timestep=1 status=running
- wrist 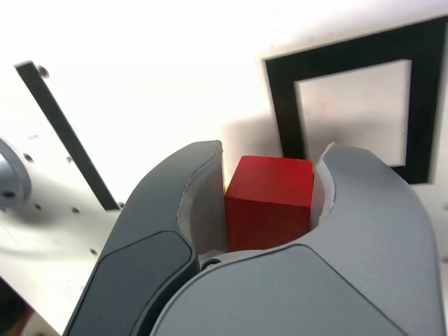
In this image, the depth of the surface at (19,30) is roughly 0.20 m.
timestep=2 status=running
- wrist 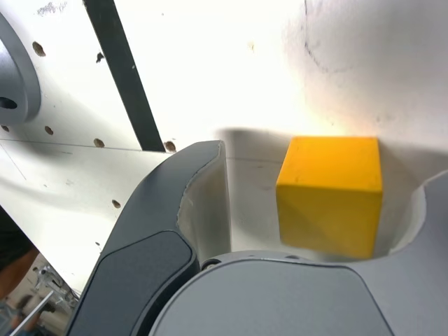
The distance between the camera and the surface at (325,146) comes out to 0.13 m.
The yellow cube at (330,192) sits 0.11 m from the camera.
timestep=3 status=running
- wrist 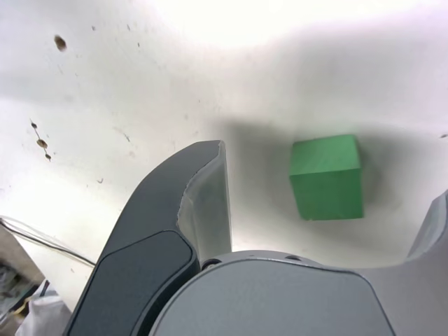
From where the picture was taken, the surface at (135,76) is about 0.20 m away.
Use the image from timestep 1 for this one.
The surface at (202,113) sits 0.20 m from the camera.
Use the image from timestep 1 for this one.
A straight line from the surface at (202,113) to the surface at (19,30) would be 0.15 m long.
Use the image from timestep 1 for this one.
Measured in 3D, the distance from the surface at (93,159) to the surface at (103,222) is 0.08 m.
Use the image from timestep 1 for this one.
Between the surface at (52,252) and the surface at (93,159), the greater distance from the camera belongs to the surface at (52,252).
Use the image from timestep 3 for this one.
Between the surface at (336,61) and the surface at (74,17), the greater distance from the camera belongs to the surface at (74,17).
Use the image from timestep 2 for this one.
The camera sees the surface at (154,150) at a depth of 0.19 m.
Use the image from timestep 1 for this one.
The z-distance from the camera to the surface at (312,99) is 0.18 m.
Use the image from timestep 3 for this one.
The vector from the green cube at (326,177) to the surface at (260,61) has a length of 0.08 m.
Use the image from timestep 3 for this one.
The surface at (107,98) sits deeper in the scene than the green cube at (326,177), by 0.06 m.
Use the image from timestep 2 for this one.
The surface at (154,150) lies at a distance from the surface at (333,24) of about 0.13 m.
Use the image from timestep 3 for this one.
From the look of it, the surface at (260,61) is 0.17 m from the camera.
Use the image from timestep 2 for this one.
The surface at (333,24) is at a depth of 0.11 m.
